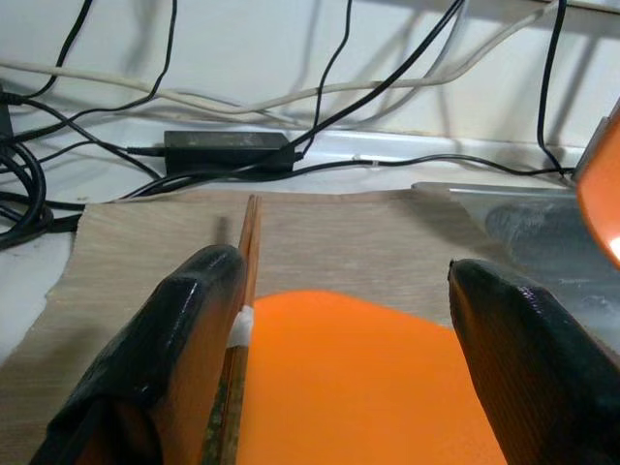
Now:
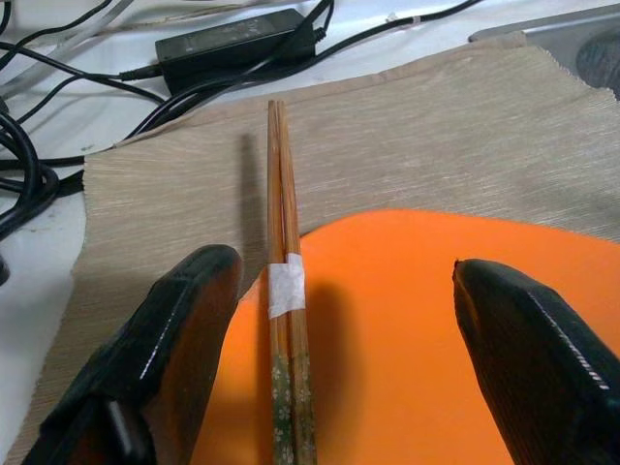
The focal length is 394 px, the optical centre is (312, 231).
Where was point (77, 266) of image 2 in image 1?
[53, 291]
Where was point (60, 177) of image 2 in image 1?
[55, 217]
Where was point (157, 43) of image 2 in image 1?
[166, 132]
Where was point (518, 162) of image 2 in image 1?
[431, 280]
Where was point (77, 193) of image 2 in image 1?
[65, 232]
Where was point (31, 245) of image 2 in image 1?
[10, 267]
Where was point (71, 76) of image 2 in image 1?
[86, 140]
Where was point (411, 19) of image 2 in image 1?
[371, 162]
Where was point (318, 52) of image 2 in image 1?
[294, 169]
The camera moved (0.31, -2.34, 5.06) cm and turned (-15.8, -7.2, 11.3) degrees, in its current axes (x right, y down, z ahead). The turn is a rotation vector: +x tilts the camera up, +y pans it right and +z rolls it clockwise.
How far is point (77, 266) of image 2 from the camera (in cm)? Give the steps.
Same point in image 1: (53, 291)
Lens distortion: small
With the camera's turn undone = (53, 291) rotated by (15.8, 7.2, -11.3) degrees = (127, 223)
Shift in x = 127 − 77 = 50 px
Pixels from centre = 127 − 312 = -185 px
Depth = (focal length × move right − pixels from centre × move ahead) ÷ shift = (394 × 0.31 − (-185) × 5.06) ÷ 50 = (122.14 − (-936.1)) ÷ 50 = 1058.24 ÷ 50 = 21.2 cm
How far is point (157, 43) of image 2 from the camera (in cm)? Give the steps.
Same point in image 1: (166, 132)
Lens distortion: small
With the camera's turn undone = (166, 132) rotated by (15.8, 7.2, -11.3) degrees = (180, 42)
Shift in x = 180 − 157 = 23 px
Pixels from centre = 180 − 312 = -132 px
Depth = (focal length × move right − pixels from centre × move ahead) ÷ shift = (394 × 0.31 − (-132) × 5.06) ÷ 23 = (122.14 − (-667.92)) ÷ 23 = 790.06 ÷ 23 = 34.4 cm
